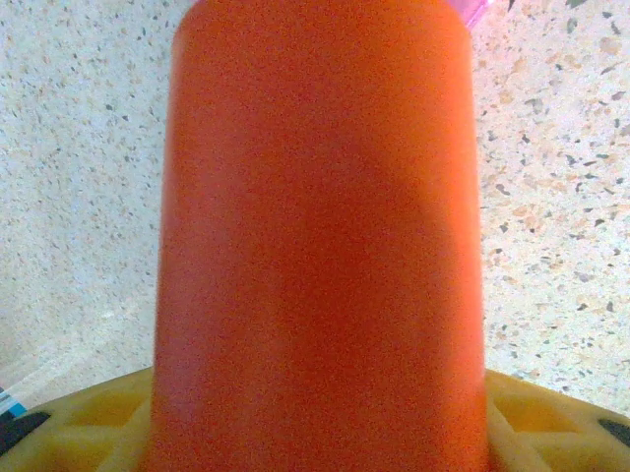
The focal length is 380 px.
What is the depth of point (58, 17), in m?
0.188
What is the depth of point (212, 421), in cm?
5.1
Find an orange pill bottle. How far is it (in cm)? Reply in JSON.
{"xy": [319, 246], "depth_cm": 5.1}
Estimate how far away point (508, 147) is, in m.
0.121
